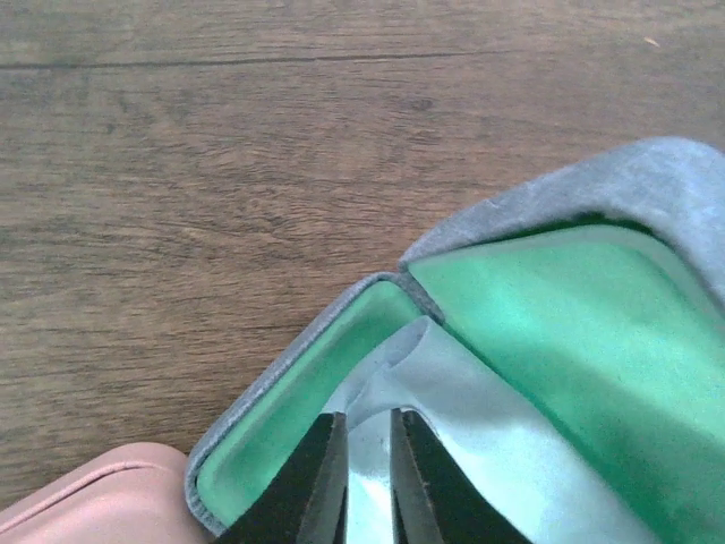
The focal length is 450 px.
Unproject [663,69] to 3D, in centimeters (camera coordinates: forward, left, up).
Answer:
(14.6, -9.8, 6.9)

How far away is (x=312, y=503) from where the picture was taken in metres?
0.06

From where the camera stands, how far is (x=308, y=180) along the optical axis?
0.390 ft

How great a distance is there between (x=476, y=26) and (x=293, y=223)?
0.08 meters

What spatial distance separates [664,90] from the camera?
0.15 m

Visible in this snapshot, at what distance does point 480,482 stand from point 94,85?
13.2 centimetres

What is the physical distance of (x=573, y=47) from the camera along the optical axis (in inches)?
5.42

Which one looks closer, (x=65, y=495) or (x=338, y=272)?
(x=65, y=495)

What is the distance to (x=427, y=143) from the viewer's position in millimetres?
127

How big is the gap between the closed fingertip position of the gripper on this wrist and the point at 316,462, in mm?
28

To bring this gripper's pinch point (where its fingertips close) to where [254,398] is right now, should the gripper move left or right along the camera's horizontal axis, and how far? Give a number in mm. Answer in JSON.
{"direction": "left", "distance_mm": 25}

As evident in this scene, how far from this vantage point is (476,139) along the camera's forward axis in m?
0.13

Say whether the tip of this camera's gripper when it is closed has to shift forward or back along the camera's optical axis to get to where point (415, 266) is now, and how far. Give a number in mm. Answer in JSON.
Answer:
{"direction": "forward", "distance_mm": 18}

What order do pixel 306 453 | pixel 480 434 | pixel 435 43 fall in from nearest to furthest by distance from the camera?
pixel 306 453
pixel 480 434
pixel 435 43

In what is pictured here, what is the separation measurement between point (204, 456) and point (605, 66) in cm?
15.9

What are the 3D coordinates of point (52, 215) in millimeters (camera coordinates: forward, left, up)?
(105, 75, 14)

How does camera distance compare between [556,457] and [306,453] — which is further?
[556,457]

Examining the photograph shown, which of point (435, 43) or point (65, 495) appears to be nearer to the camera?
point (65, 495)

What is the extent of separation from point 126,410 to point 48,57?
8.7 centimetres

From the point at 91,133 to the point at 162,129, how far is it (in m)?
0.02

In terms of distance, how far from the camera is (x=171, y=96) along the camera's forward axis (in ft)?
0.36

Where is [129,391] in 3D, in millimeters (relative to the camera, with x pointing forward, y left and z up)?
(109, 59, -29)

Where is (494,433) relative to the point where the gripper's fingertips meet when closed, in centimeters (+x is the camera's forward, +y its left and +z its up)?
(0.9, -2.9, -0.2)

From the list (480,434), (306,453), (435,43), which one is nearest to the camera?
(306,453)

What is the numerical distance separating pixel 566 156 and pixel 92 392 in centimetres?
14.8

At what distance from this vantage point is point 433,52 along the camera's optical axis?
0.416ft

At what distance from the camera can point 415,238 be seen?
0.13 m
